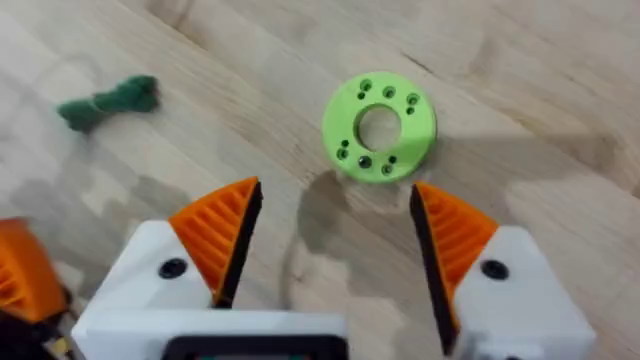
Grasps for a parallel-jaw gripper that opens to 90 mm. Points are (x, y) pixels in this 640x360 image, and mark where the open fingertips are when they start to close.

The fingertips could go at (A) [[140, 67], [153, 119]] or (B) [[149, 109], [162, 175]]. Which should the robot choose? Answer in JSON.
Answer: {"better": "A", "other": "misses"}

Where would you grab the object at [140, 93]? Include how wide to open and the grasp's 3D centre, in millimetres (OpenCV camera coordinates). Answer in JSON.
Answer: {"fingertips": [[107, 86], [119, 124]], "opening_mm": 39, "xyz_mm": [-205, -67, 355]}

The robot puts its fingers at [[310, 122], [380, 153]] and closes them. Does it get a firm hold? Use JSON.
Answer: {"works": false, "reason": "finger_hits_object"}

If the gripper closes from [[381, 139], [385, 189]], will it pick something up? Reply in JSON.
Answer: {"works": true}

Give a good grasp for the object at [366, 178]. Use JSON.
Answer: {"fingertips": [[329, 172], [377, 130]]}

